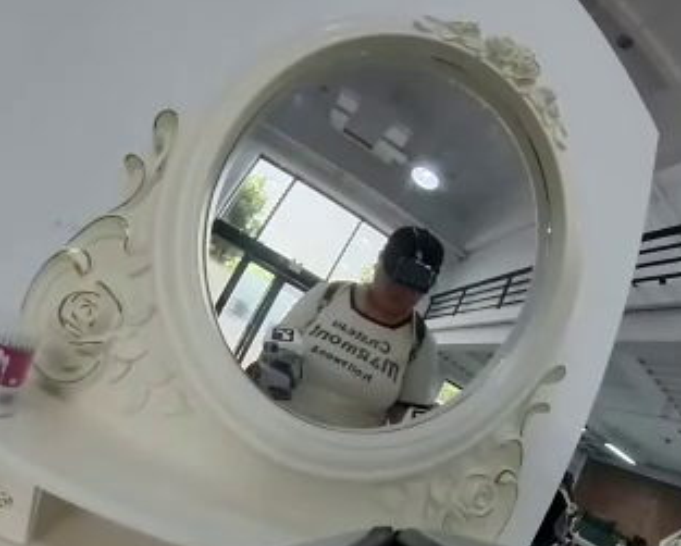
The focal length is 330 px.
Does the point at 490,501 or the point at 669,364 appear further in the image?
the point at 669,364

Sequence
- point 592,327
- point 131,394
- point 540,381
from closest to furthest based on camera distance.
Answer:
point 131,394 < point 540,381 < point 592,327

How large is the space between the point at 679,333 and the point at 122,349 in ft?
10.730

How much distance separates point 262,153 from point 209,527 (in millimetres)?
440

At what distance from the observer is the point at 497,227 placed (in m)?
0.491

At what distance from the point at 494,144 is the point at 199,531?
0.681 metres

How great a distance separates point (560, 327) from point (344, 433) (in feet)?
1.127

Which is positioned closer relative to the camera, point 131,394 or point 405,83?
point 131,394

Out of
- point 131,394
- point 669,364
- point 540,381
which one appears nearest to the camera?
point 131,394

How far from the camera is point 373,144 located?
1.591 ft

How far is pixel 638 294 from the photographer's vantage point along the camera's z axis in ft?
7.535

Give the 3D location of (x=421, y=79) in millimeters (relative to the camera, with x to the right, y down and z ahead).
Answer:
(115, -312, 502)

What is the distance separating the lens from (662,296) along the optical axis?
205.0 centimetres

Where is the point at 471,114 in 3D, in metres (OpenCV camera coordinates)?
(0.202, -0.271, 0.517)

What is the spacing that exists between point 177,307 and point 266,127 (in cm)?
25.0

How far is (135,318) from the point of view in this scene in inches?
12.29

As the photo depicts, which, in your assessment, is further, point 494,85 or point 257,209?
point 494,85

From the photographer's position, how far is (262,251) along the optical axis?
1.322ft

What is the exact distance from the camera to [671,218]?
3235 millimetres

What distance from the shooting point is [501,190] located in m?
0.507

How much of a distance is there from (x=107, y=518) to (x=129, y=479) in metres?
0.049

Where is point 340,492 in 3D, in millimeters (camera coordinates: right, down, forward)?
(-7, 242, 310)

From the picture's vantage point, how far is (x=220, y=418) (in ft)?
0.968
